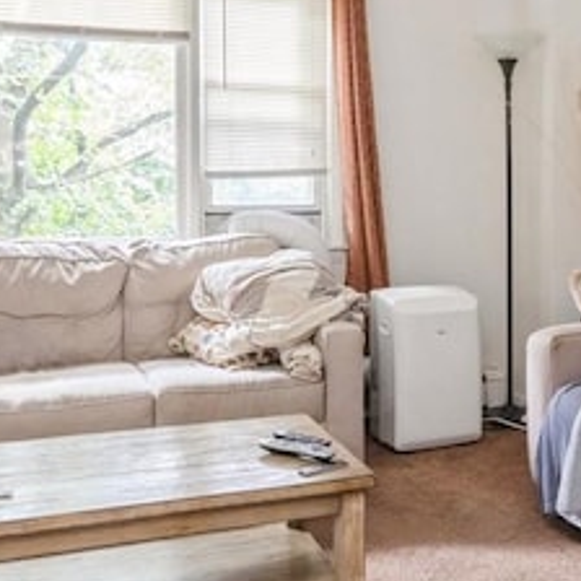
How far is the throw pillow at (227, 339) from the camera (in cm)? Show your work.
Edge pixels: (171, 339), (274, 357)
Actual span parallel to the image plane ≈ 38.3 cm
Span in pixels = √((274 − 171)² + (357 − 339)²) = 105 px
Focal length ≈ 920 px
Distance = focal length × actual span ÷ span in pixels = 920 × 38.3 ÷ 105 = 335.6 cm
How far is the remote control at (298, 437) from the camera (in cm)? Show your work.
Edge pixels: (273, 432), (331, 443)
Actual span parallel to the image plane ≈ 15.3 cm
Span in pixels = √((331 − 273)² + (443 − 432)²) = 59 px
Distance = focal length × actual span ÷ span in pixels = 920 × 15.3 ÷ 59 = 238.6 cm
